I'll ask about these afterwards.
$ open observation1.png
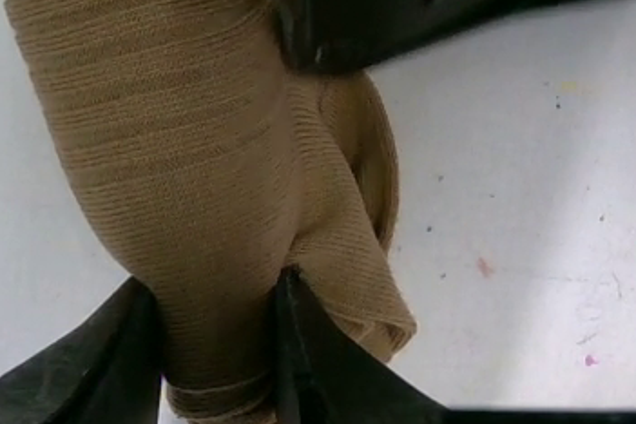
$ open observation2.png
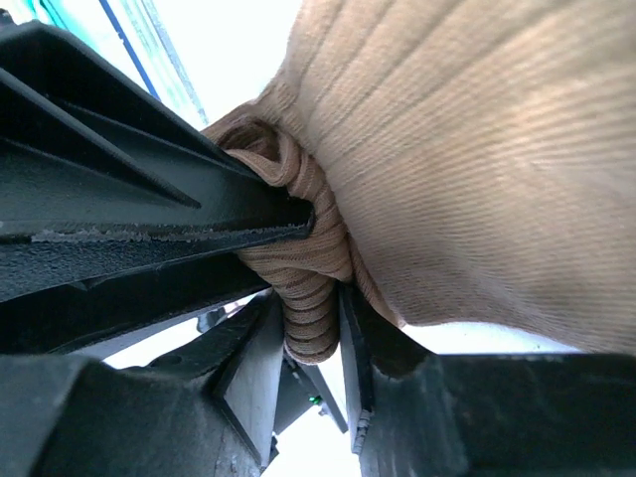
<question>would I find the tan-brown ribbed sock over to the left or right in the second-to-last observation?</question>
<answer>Left</answer>
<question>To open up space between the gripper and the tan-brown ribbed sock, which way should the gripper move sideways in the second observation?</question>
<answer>Left</answer>
